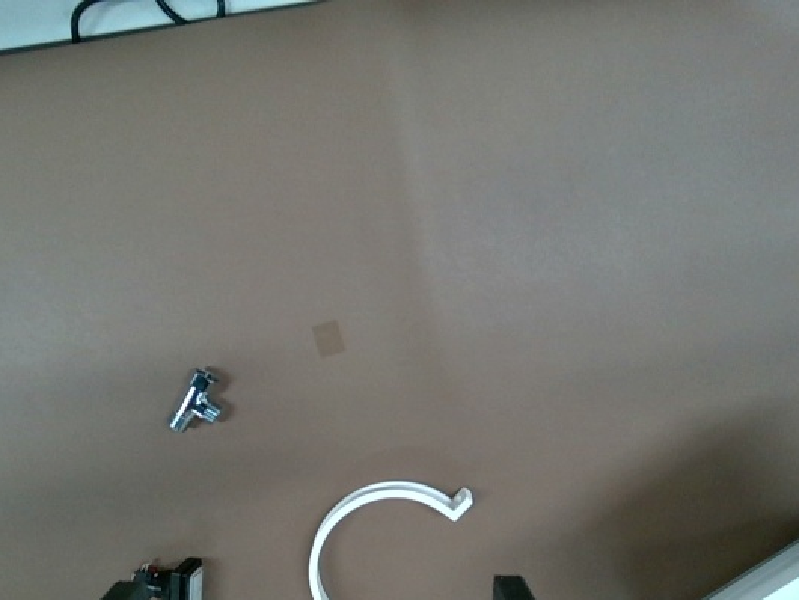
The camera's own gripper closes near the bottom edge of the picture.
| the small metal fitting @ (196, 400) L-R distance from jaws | Left 14 centimeters |
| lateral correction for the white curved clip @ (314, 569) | Left |
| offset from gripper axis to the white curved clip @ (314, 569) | Left 3 centimeters and down 16 centimeters |
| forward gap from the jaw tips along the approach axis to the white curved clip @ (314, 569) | 36 centimeters |
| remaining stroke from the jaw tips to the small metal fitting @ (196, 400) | 35 centimeters |
